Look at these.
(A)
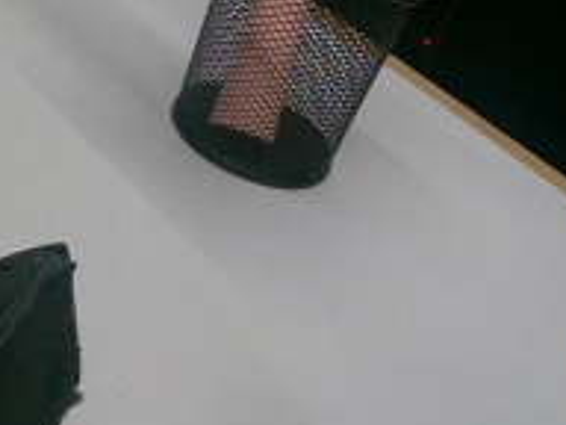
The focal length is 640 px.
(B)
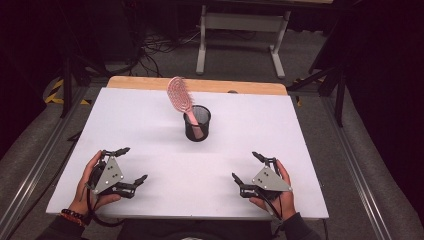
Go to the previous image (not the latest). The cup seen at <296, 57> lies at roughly 0.261 m from the camera.
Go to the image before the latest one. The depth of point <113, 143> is 0.271 m.
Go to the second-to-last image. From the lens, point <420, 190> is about 0.352 m away.
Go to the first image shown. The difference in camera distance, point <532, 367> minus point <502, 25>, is -1.492 m.
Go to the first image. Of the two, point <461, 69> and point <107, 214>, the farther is point <461, 69>.
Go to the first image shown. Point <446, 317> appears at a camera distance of 0.267 m.
